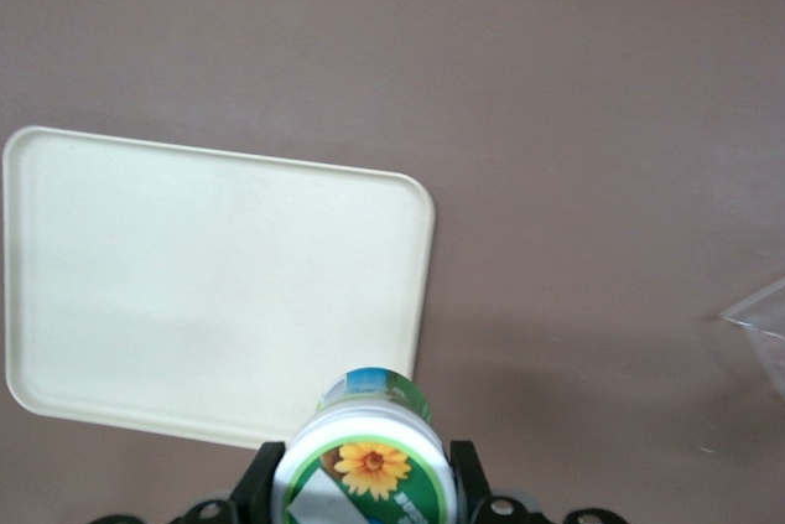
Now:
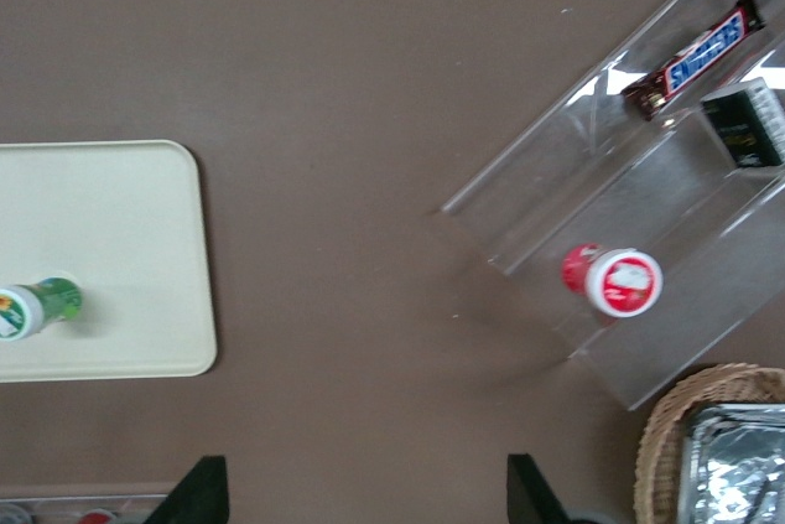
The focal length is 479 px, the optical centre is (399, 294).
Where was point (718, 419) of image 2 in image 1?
out of view
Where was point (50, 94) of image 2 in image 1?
[270, 98]
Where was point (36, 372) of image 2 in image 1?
[174, 422]
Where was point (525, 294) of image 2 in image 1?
out of view
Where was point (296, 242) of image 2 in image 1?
[529, 325]
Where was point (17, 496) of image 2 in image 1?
out of view
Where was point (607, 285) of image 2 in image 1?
out of view
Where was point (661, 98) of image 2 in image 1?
out of view
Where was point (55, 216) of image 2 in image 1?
[240, 242]
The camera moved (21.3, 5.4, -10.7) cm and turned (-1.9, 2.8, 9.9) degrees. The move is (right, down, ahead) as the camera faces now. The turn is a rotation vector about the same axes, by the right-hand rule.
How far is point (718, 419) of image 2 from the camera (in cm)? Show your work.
Same point in image 1: out of view, so can't triangulate
Depth by eye ≈ 50.7 cm
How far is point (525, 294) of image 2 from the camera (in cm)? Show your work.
Same point in image 1: out of view, so can't triangulate
Depth by eye ≈ 55.6 cm
